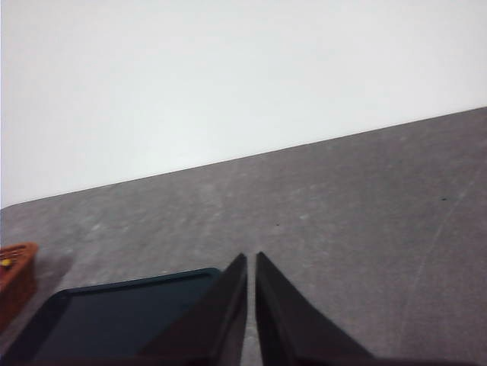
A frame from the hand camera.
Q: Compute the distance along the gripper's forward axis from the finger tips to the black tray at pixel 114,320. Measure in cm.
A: Estimated 22.8 centimetres.
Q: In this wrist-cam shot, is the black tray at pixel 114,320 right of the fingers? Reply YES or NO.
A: NO
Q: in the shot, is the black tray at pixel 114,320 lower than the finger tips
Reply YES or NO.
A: YES.
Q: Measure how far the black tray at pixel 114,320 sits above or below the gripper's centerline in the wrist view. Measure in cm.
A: Should be 23.9 centimetres down.
